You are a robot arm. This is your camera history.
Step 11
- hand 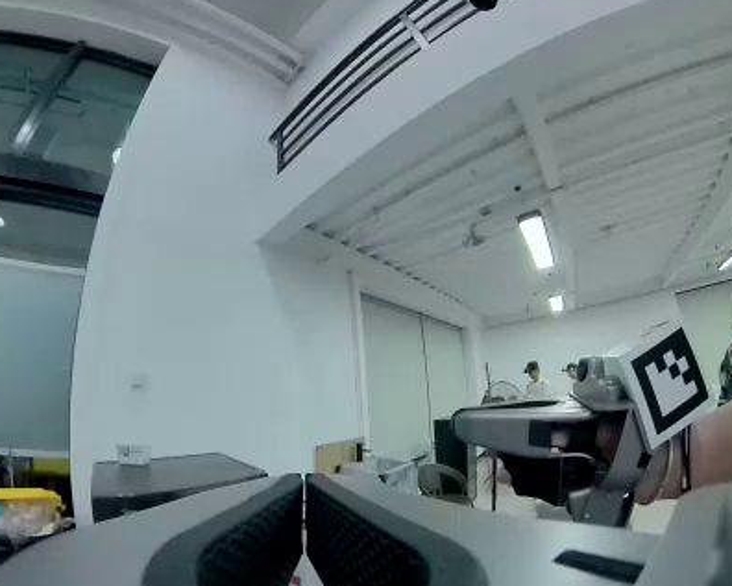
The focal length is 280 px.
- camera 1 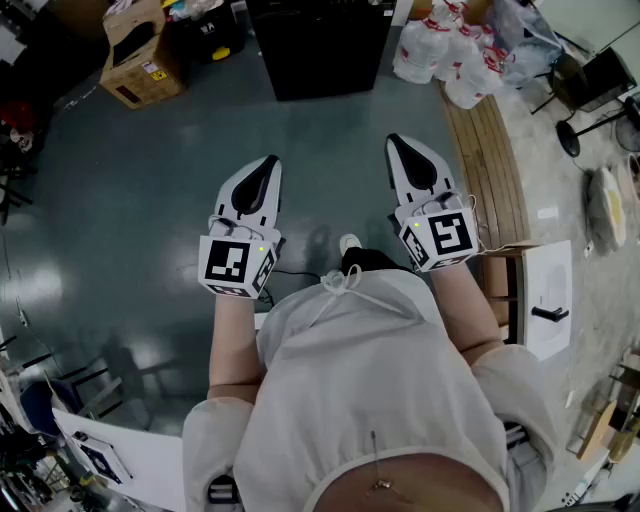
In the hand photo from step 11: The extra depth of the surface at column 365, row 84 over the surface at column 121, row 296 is 0.8 m.
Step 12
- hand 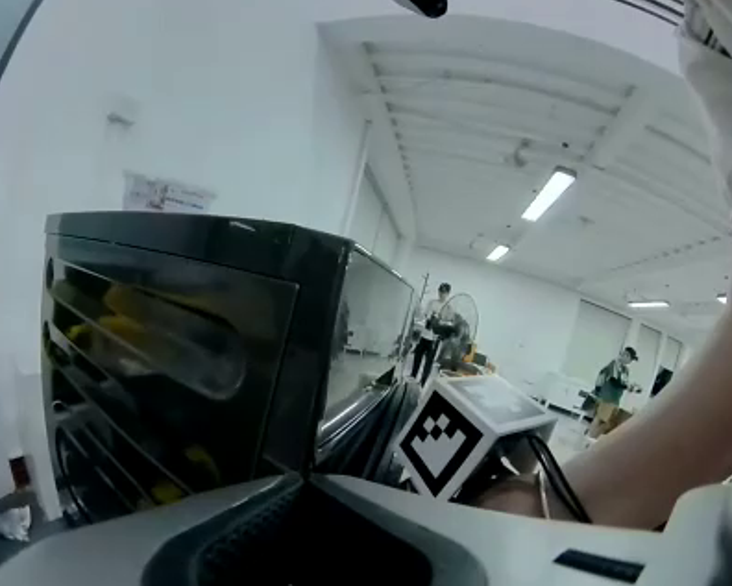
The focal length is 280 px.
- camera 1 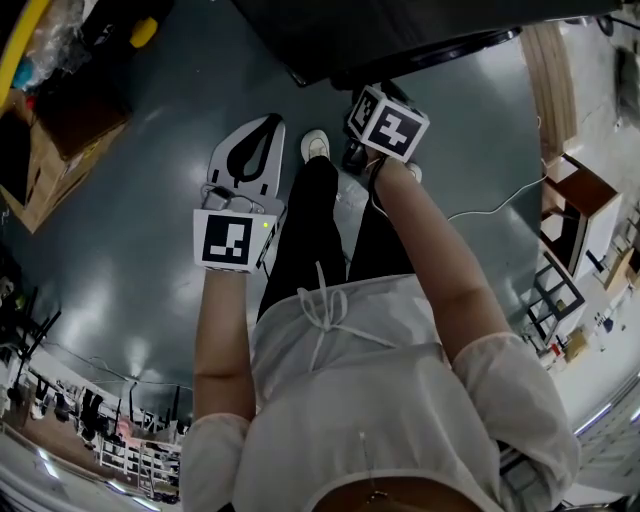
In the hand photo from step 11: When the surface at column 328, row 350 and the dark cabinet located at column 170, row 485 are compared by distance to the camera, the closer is the dark cabinet located at column 170, row 485.
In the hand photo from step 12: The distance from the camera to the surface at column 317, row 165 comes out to 1.8 m.
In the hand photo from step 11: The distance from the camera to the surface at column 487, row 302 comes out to 5.1 m.
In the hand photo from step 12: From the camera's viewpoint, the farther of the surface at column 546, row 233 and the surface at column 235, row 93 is the surface at column 546, row 233.
